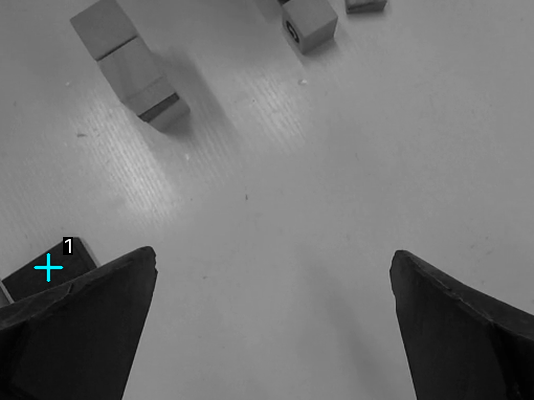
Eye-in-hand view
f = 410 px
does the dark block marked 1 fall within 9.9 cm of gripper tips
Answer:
nope
